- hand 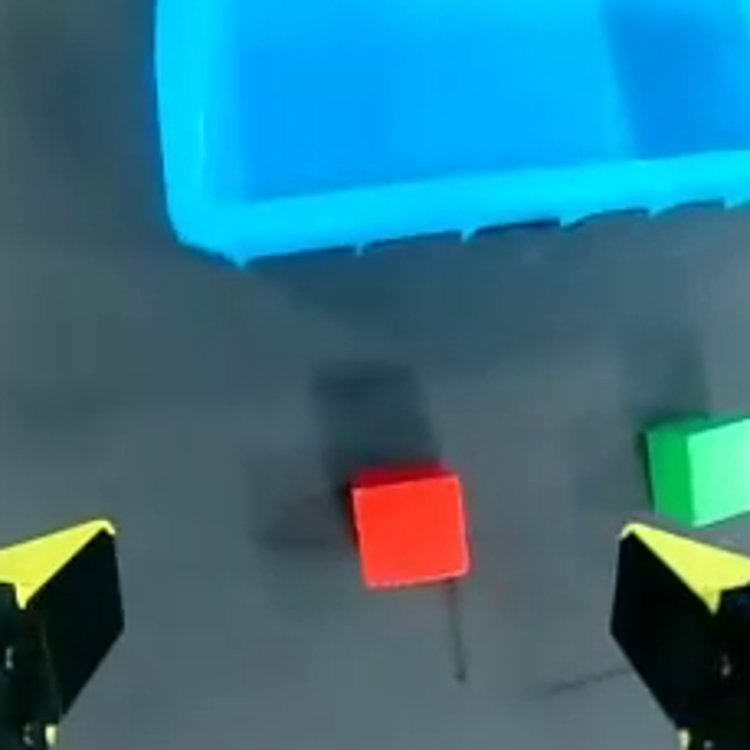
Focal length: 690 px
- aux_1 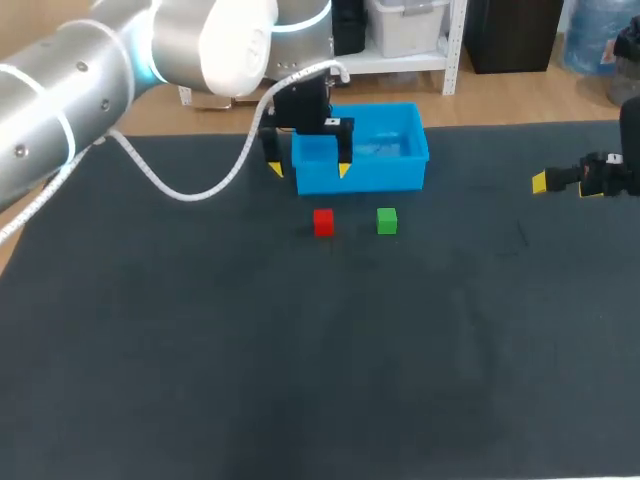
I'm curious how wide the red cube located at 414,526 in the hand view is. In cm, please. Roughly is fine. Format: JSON {"value_cm": 3}
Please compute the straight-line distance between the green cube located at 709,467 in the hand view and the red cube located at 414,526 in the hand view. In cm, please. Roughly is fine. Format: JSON {"value_cm": 9}
